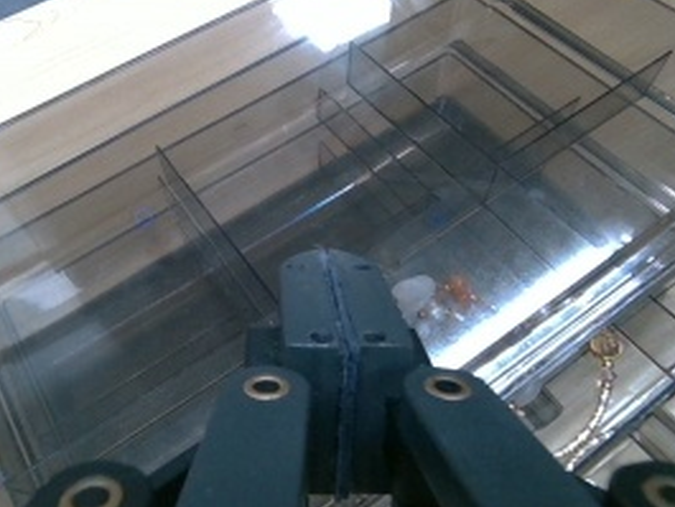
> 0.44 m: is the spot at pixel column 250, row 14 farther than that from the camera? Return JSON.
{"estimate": false}
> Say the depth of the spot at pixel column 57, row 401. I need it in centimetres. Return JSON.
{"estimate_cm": 19.8}
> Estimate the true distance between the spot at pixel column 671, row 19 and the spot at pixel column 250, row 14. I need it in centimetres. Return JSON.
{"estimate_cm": 12.6}
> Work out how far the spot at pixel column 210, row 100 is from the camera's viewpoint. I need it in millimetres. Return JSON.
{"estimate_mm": 190}
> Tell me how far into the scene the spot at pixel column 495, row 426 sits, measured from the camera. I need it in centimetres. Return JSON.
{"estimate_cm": 6.6}
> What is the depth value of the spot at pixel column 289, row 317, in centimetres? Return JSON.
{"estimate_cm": 8.9}
